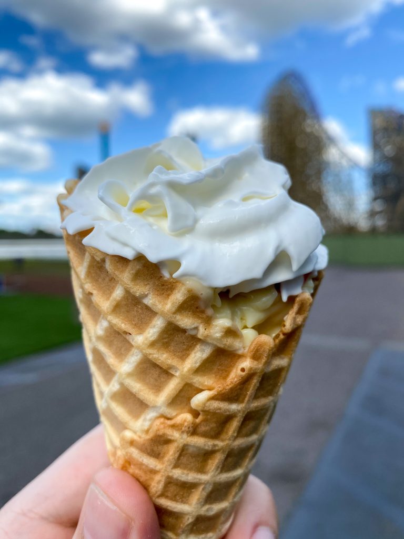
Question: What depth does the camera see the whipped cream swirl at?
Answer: About 0.160 m

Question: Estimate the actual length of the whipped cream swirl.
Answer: About 0.066 m

